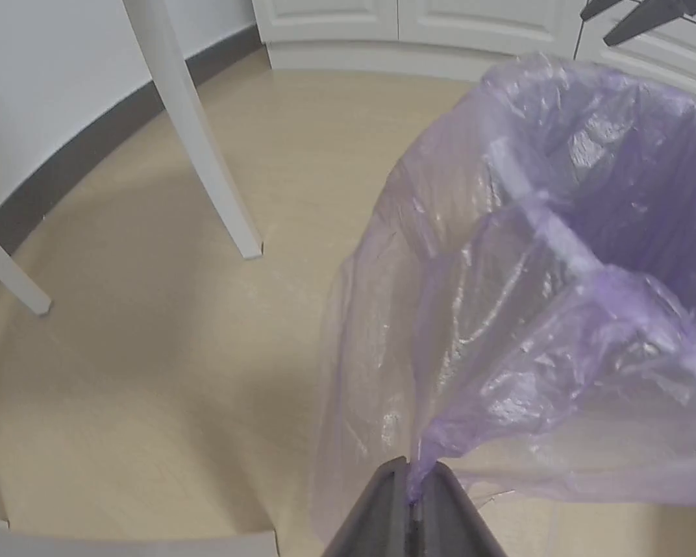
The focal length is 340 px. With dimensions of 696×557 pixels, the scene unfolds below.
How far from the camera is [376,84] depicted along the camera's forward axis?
73.2cm

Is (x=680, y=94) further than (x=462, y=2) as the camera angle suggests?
No

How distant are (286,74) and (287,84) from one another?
7.7cm

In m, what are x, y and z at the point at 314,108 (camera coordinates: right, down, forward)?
(-0.079, -0.362, 0.682)

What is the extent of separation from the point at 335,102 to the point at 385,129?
0.173 metres

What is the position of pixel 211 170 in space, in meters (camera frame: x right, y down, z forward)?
(-0.142, -0.110, 0.332)

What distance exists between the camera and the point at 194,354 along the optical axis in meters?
0.359

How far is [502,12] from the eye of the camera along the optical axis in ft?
1.754

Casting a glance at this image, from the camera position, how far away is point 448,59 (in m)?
0.677

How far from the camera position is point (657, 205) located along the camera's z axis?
0.510 ft

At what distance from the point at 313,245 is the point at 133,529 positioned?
373mm

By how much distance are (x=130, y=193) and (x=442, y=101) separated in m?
0.651

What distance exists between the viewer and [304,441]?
0.936 ft

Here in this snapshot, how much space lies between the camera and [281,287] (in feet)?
1.304

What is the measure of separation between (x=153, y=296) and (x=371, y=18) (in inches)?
28.85

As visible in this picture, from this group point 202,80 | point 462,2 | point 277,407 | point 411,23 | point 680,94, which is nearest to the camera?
point 680,94

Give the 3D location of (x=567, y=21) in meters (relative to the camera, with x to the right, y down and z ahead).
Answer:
(0.414, -0.528, 0.481)

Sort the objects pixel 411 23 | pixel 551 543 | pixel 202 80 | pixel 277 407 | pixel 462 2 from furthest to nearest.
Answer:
1. pixel 202 80
2. pixel 411 23
3. pixel 462 2
4. pixel 277 407
5. pixel 551 543

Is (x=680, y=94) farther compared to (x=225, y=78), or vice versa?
(x=225, y=78)

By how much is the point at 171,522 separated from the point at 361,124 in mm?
653

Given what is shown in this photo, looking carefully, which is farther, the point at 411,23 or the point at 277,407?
the point at 411,23

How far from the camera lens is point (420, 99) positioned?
65.9 centimetres

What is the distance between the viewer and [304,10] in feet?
2.325
